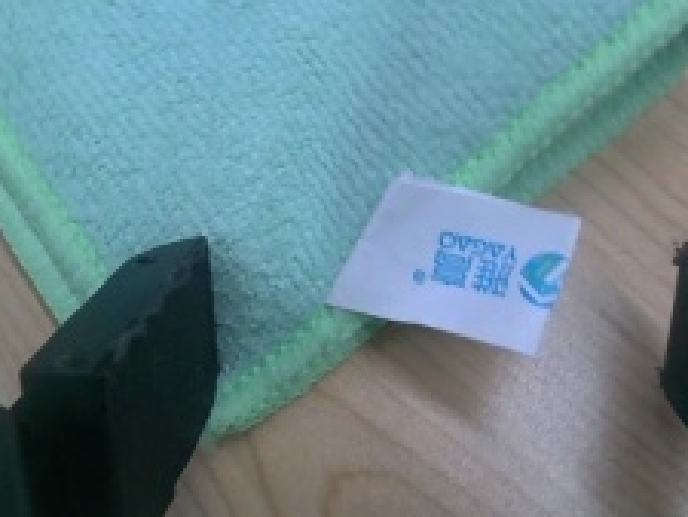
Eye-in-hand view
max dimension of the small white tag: 3.2 cm
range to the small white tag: 10.4 cm
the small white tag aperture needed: 2.2 cm
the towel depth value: 12.4 cm
